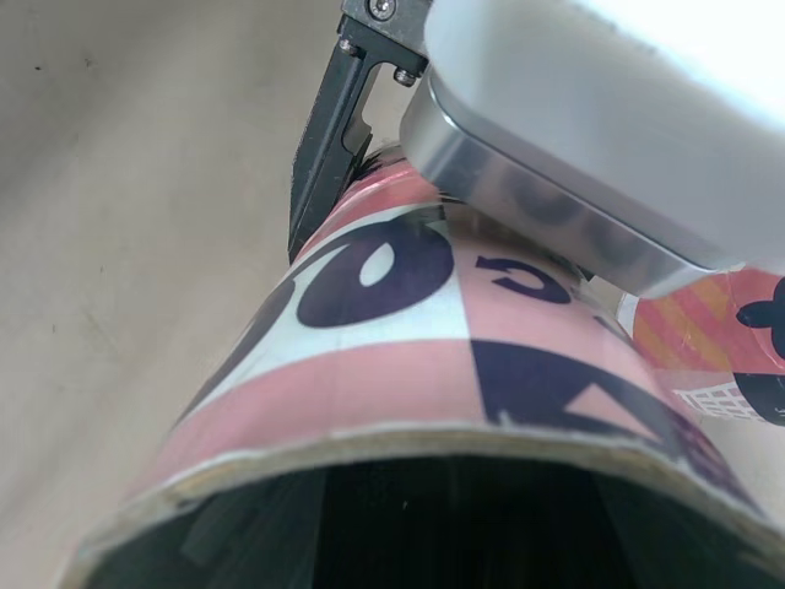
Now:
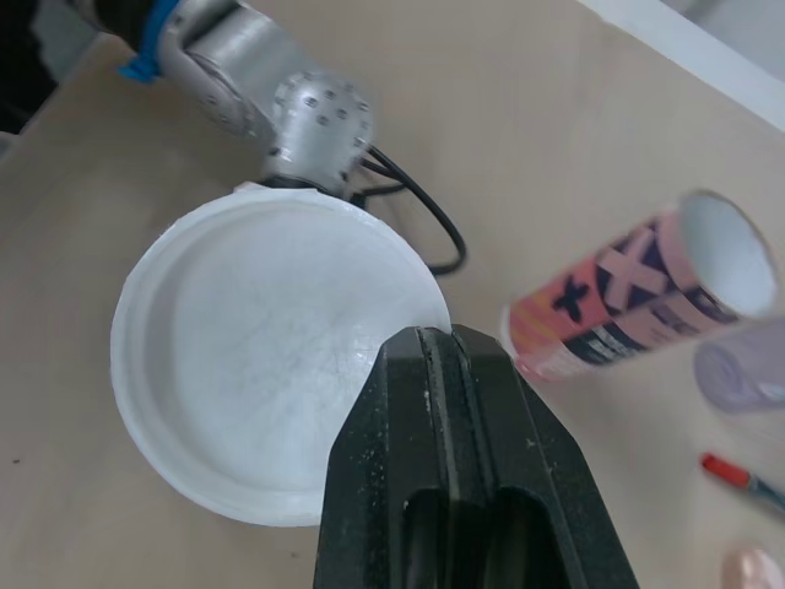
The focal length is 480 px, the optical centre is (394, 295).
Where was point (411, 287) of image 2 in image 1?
moved
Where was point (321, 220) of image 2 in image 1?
moved
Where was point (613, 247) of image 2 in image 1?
out of view
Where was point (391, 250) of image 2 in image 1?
moved
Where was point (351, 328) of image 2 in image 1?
out of view
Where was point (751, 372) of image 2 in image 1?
out of view
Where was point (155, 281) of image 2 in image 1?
moved
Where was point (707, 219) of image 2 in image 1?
out of view
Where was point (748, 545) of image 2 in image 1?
out of view
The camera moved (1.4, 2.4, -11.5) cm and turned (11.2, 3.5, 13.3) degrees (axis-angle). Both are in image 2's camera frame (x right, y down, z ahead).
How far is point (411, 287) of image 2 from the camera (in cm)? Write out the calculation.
Same point in image 1: it moved, so can't triangulate
Depth by eye ≈ 10.1 cm
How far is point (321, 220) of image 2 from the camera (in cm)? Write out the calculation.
Same point in image 1: it moved, so can't triangulate
Depth by eye ≈ 10.2 cm
